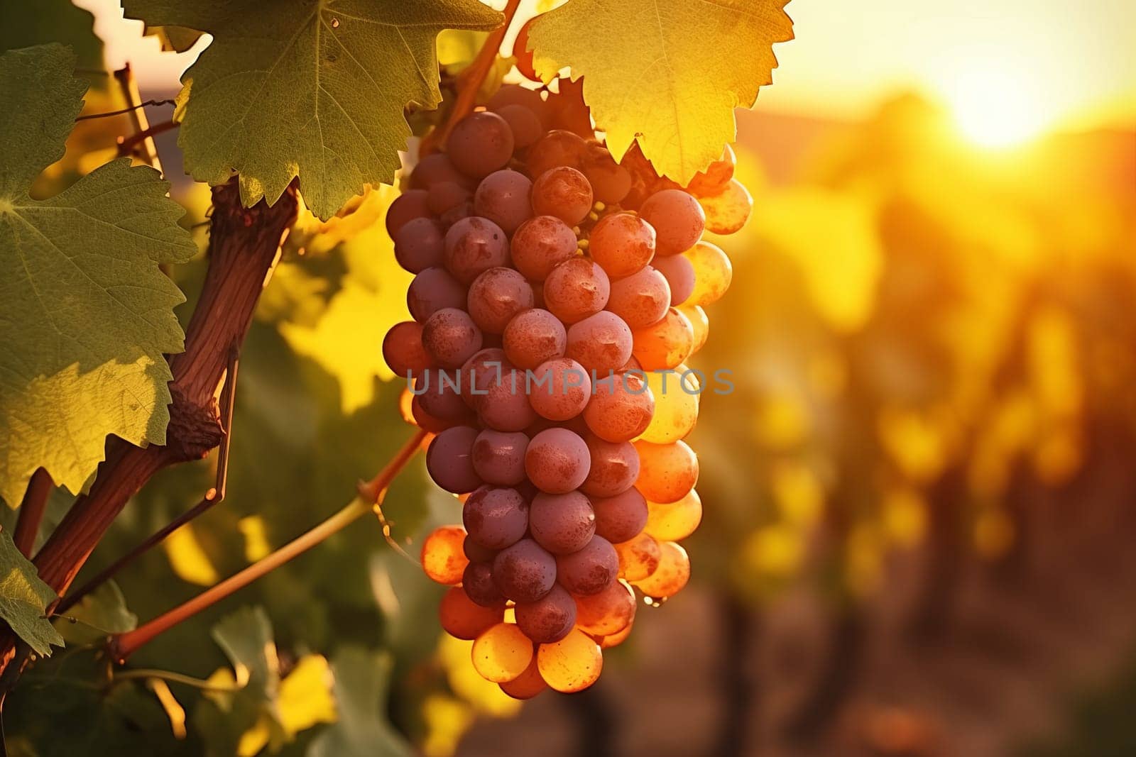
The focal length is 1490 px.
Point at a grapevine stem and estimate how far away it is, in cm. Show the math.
Location: (270, 561)
Endpoints: (115, 658), (424, 438)
Apparent size = √((424 - 115)² + (658 - 438)²) = 379 px
Actual size ≈ 12.0 cm
Distance from the camera = focal length · actual size / apparent size = 1490 · 12.0 / 379 = 47.2 cm
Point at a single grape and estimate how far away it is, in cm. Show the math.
Location: (673, 405)
Endpoints: (664, 443), (681, 365)
Apparent size = √((681 - 664)² + (443 - 365)²) = 80 px
Actual size ≈ 2.2 cm
Distance from the camera = focal length · actual size / apparent size = 1490 · 2.2 / 80 = 41.0 cm
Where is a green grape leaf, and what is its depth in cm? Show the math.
Location: (250, 650)
Endpoints: (236, 611), (268, 700)
Apparent size = √((268 - 236)² + (700 - 611)²) = 95 px
Actual size ≈ 3.5 cm
Distance from the camera = focal length · actual size / apparent size = 1490 · 3.5 / 95 = 54.9 cm
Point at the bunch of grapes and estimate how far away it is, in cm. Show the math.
Location: (556, 377)
Endpoints: (556, 686), (565, 81)
Apparent size = √((565 - 556)² + (686 - 81)²) = 605 px
Actual size ≈ 16.7 cm
Distance from the camera = focal length · actual size / apparent size = 1490 · 16.7 / 605 = 41.1 cm
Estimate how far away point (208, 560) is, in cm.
62.1
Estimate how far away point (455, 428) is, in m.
0.415
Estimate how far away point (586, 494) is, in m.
0.411
